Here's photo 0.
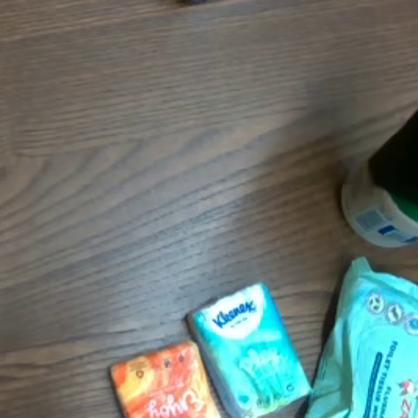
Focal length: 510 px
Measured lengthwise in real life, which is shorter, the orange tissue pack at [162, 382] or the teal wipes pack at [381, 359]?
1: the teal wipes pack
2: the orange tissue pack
2

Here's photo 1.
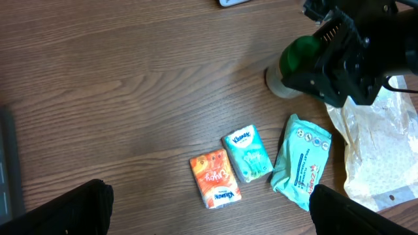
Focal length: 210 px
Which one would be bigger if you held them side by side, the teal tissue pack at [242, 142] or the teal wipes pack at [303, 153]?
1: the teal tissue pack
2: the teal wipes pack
2

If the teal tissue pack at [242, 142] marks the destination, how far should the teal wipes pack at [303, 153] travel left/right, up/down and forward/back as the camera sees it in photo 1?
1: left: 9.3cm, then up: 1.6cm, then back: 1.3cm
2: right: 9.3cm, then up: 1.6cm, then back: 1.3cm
1

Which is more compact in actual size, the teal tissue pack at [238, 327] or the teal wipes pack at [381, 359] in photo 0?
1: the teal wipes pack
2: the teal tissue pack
2

